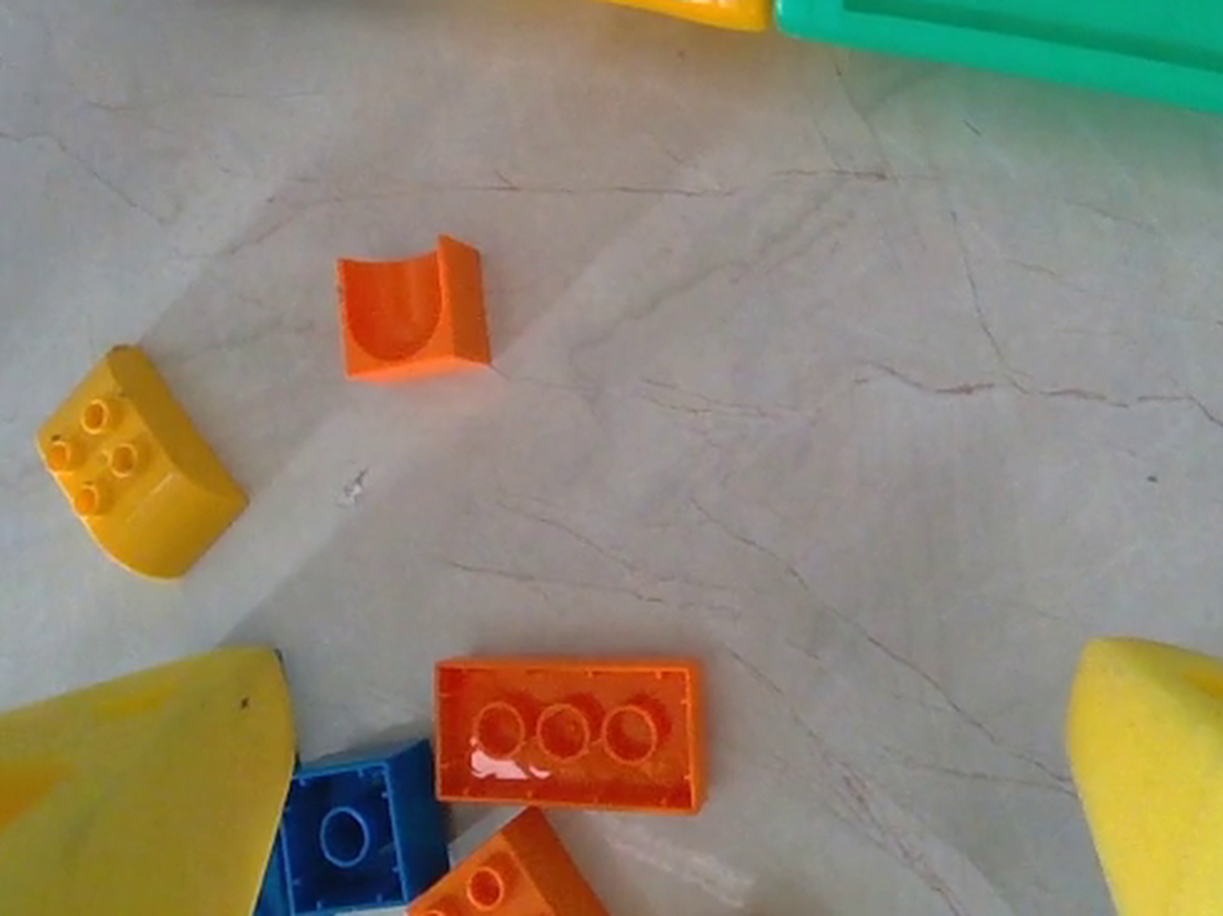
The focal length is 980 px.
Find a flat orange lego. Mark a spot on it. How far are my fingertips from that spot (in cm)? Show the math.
Where the fingertips would meet: pixel (675, 695), depth ≈ 9.3 cm
Flat orange lego: pixel (567, 735), depth ≈ 22.5 cm
Forward = object depth − fingertip depth = 22.5 − 9.3 = 13.2 cm
Right of the fingertips ≈ -2.3 cm
Down from the fingertips ≈ 5.9 cm
Distance = √(forward² + right² + down²) = √(13.2² + (-2.3)² + 5.9²) = 14.6 cm
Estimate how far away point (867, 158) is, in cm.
23.5
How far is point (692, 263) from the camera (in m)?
0.244
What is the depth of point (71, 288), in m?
0.301
